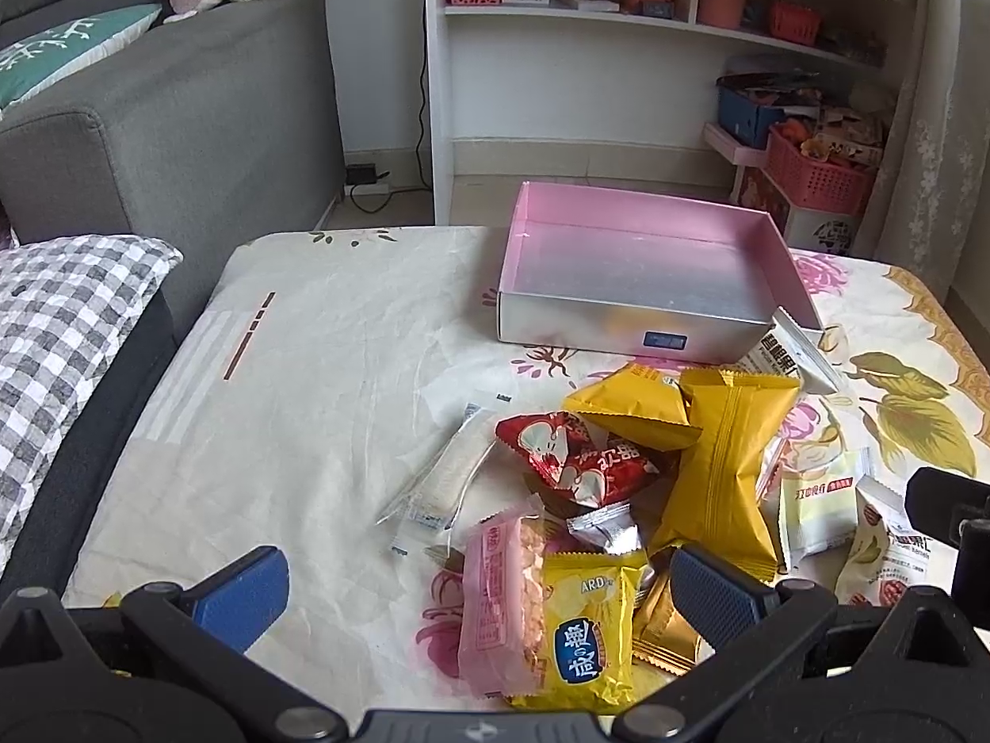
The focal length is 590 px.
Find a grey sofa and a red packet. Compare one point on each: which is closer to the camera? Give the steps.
Grey sofa: at (182, 104), depth ≈ 53.5 cm
Red packet: at (575, 457), depth ≈ 34.3 cm
Compare the depths: 34.3 < 53.5
Closer to the camera: red packet
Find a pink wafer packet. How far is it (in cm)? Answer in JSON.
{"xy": [501, 607], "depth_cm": 27.4}
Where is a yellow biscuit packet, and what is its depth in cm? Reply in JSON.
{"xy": [590, 635], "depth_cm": 26.6}
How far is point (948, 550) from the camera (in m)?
0.302
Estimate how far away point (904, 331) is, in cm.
46.4
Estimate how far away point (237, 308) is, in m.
0.483
